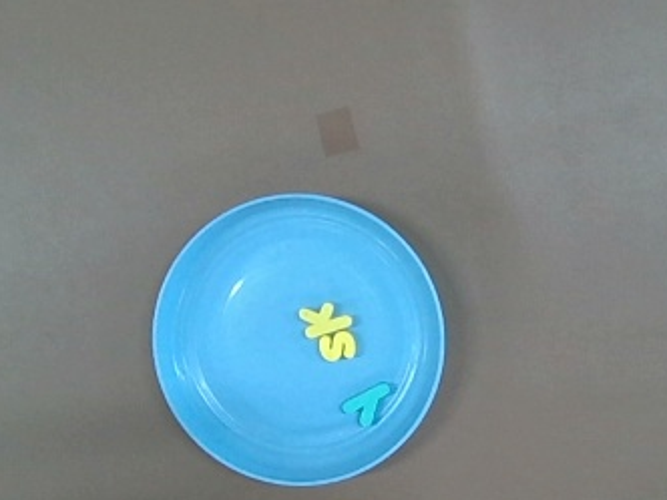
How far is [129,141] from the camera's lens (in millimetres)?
564

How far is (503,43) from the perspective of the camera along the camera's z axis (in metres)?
0.530

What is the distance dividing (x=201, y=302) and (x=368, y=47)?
21.0 centimetres

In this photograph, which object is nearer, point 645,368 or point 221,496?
point 645,368

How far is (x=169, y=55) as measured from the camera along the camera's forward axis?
22.04 inches

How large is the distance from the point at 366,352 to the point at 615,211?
0.640ft

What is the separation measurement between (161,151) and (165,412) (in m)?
0.186

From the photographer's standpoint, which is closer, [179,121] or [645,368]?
[645,368]

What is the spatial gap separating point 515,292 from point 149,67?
0.300 meters

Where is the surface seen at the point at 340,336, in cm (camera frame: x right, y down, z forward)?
(0.5, 6.0, 53.4)

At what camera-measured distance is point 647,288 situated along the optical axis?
51.7 cm

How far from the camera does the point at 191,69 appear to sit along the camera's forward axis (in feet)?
1.830

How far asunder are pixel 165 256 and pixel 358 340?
15.0 centimetres

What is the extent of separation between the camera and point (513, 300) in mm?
529

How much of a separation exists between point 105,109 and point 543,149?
307mm

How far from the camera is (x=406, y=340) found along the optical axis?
0.531 metres

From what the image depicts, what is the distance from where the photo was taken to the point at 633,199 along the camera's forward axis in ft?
1.702

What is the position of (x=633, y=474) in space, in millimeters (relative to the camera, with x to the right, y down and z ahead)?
(208, 156, 518)

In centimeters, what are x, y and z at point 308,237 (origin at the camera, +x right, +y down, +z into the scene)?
(-1.7, -0.8, 54.0)

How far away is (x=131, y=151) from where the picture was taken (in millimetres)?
564

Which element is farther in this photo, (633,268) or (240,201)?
(240,201)
